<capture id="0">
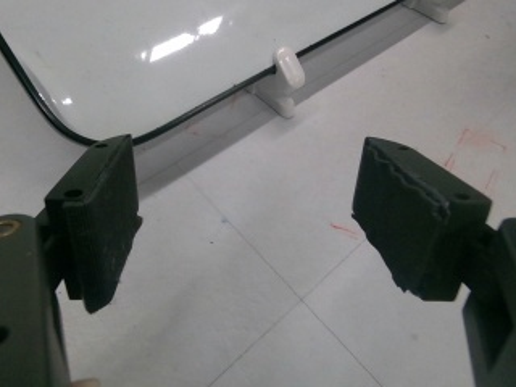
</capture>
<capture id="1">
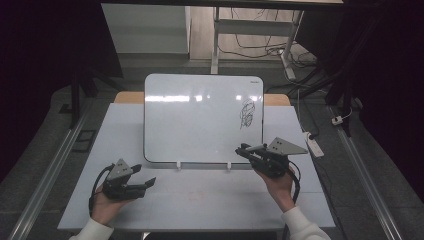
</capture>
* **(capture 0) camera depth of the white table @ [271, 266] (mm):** 158
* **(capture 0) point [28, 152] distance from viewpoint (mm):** 174
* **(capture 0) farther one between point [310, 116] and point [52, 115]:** point [310, 116]
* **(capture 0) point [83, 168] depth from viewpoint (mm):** 84
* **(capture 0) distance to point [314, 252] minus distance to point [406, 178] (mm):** 76
